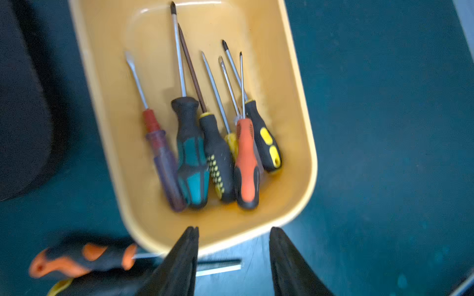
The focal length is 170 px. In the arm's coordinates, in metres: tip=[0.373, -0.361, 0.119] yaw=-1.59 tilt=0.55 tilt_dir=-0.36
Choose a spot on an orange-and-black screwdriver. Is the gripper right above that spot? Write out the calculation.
Orange-and-black screwdriver: pixel (81, 256)
Going straight down, the gripper lands at: (220, 199)
Gap right in the image ≈ -0.129 m
Gap up in the image ≈ -0.044 m
Image right, in the arm's axes = (cos(yaw), sin(yaw)) = (cos(-1.59), sin(-1.59)) = (-0.019, -1.000)
Image up, in the arm's axes = (-sin(yaw), cos(yaw)) = (1.000, -0.019)
Move = gap right * image right + gap up * image up = -0.129 * (-0.019, -1.000) + (-0.044) * (1.000, -0.019) = (-0.042, 0.130) m
New position = tip + move = (0.373, -0.361) + (-0.042, 0.130) = (0.331, -0.231) m
Length of the move = sqrt((-0.042)^2 + 0.130^2) = 0.137 m
Lined up (within 0.02 m)? 0.137 >= 0.02, so no
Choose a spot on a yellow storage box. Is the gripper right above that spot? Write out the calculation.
Yellow storage box: pixel (310, 159)
Going straight down, the gripper lands at: (220, 199)
Gap right in the image ≈ 0.078 m
Gap up in the image ≈ 0.040 m
Image right, in the arm's axes = (cos(yaw), sin(yaw)) = (cos(-1.59), sin(-1.59)) = (-0.019, -1.000)
Image up, in the arm's axes = (-sin(yaw), cos(yaw)) = (1.000, -0.019)
Move = gap right * image right + gap up * image up = 0.078 * (-0.019, -1.000) + 0.040 * (1.000, -0.019) = (0.039, -0.079) m
New position = tip + move = (0.373, -0.361) + (0.039, -0.079) = (0.412, -0.440) m
Length of the move = sqrt(0.039^2 + (-0.079)^2) = 0.088 m
Lined up (within 0.02 m)? 0.088 >= 0.02, so no
